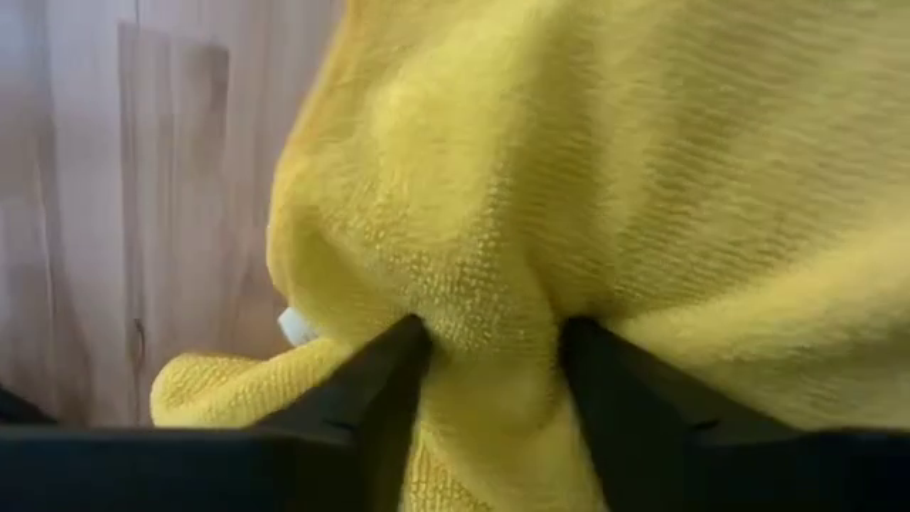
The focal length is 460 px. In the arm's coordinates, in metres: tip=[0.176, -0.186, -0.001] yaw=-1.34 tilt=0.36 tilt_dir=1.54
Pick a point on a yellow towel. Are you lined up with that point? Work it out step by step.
Yellow towel: pixel (491, 334)
Spot straight below the gripper: (500, 340)
Error right in the image ≈ 0.001 m
Error up in the image ≈ 0.006 m
Image right, in the arm's axes = (cos(yaw), sin(yaw)) = (cos(-1.34), sin(-1.34)) = (0.229, -0.973)
Image up, in the arm's axes = (-sin(yaw), cos(yaw)) = (0.973, 0.229)
Move = error right × image right + error up × image up = 0.001 × (0.229, -0.973) + 0.006 × (0.973, 0.229) = (0.006, 0.000) m
New position = tip + move = (0.176, -0.186) + (0.006, 0.000) = (0.182, -0.186) m
Distance to move = √(0.006² + 0.000²) = 0.006 m
Lined up (within 0.02 m)? 0.006 < 0.02, so yes
